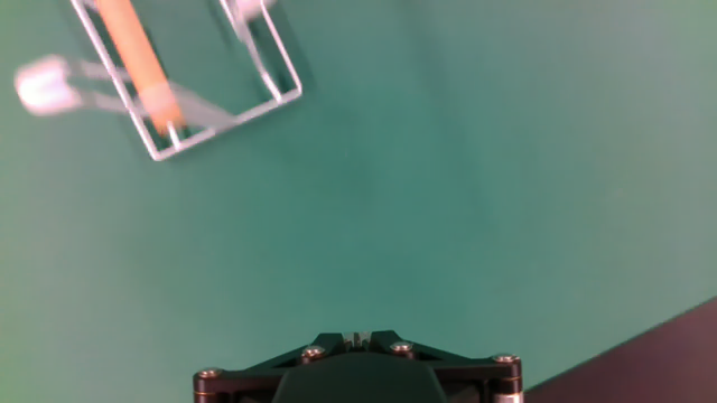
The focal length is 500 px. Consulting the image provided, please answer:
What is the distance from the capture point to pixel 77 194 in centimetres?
40.7

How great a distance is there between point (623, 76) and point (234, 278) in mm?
375

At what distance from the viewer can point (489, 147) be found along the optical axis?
0.435 metres

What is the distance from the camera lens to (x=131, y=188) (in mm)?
411

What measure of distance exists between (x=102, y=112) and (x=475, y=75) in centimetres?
30.3

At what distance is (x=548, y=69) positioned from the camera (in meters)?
0.431

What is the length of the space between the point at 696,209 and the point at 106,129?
1.683 ft

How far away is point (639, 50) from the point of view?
43.6 centimetres

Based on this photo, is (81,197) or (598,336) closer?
(81,197)

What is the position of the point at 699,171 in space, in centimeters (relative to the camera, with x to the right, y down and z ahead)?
(30.3, -3.3, 45.6)

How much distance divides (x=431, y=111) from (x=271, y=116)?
0.134 m

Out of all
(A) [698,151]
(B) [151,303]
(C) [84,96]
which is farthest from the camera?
(A) [698,151]

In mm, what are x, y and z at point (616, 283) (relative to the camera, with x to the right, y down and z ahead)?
(232, 68, 464)

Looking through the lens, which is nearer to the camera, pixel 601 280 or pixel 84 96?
pixel 84 96

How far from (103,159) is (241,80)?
0.416 ft

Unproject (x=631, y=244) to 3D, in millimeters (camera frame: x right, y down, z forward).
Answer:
(243, 32, 460)

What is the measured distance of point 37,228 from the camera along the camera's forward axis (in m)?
0.407

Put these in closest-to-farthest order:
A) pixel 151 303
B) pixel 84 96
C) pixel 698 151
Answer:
pixel 84 96
pixel 151 303
pixel 698 151

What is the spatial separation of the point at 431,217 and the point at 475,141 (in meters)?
0.075

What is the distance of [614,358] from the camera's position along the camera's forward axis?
1.542ft

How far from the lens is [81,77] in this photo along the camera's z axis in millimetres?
395

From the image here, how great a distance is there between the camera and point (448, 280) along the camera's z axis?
1.468 ft
